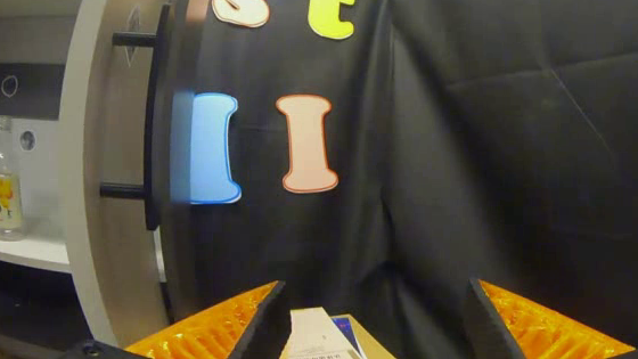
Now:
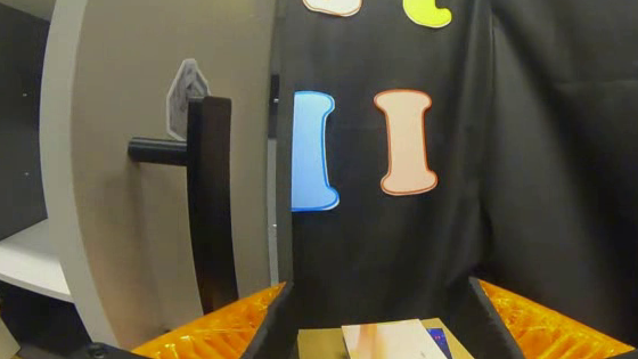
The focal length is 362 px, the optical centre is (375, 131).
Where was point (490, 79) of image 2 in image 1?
[388, 86]
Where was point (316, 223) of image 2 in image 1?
[217, 216]
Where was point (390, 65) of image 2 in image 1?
[293, 73]
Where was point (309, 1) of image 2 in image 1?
[219, 12]
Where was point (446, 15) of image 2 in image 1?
[348, 27]
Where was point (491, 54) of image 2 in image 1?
[391, 63]
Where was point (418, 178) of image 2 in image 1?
[319, 177]
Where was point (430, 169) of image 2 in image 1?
[330, 169]
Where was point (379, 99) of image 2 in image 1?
[281, 103]
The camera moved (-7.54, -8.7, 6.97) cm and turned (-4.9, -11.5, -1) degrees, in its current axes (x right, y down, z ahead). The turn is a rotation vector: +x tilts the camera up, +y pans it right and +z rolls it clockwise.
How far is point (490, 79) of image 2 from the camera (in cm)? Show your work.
Same point in image 1: (388, 86)
Lens distortion: too large to triangulate
Estimated depth: about 110.2 cm
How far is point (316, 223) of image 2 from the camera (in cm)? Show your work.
Same point in image 1: (217, 216)
Lens distortion: too large to triangulate
Estimated depth: about 85.0 cm
